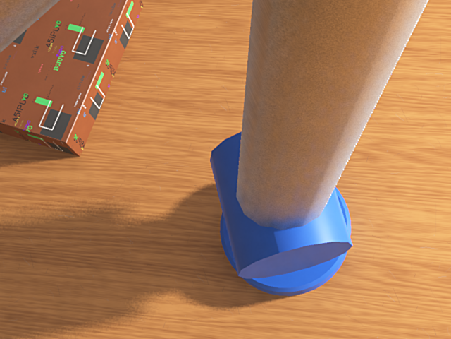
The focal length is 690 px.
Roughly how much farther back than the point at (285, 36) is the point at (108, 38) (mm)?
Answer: About 508 mm
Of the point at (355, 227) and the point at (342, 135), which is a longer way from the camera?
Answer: The point at (355, 227)
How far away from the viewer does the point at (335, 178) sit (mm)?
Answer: About 492 mm
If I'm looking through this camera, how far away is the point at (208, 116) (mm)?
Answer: About 825 mm
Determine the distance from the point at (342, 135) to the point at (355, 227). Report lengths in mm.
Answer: About 377 mm
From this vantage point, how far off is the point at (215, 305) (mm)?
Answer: About 754 mm
